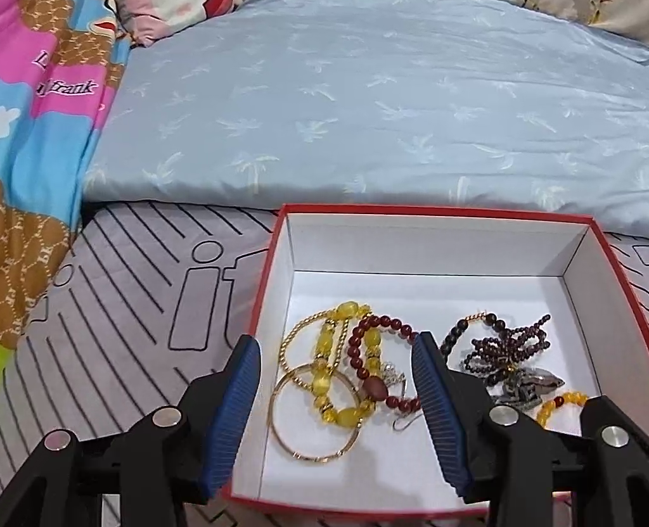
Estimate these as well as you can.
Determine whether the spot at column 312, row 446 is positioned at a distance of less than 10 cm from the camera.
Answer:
No.
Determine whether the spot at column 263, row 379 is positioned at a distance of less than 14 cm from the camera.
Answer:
No.
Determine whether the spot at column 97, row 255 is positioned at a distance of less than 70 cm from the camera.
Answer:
Yes.
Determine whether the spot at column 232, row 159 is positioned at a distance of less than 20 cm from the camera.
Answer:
No.
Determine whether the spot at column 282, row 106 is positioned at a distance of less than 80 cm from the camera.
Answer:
Yes.
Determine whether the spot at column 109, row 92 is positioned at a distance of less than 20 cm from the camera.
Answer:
No.
